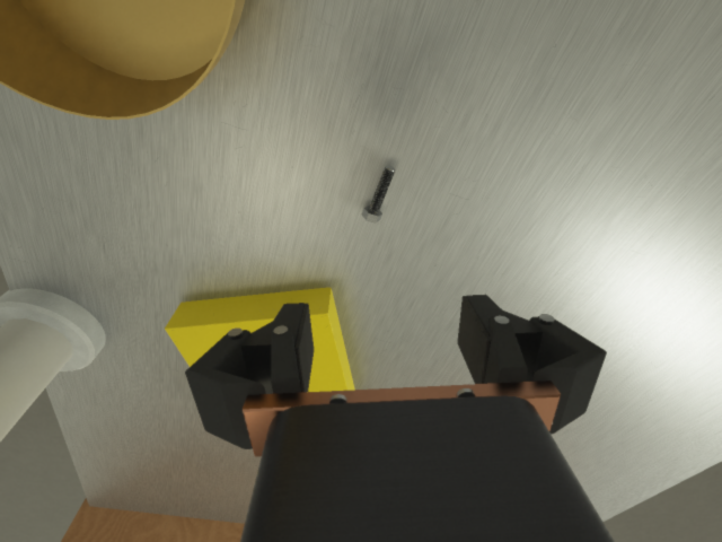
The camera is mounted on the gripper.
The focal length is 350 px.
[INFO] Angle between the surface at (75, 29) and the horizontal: 0°
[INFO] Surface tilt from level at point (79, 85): 79°
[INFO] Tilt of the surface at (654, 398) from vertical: 90°
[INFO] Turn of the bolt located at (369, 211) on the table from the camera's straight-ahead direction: 19°
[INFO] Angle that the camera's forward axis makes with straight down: 36°
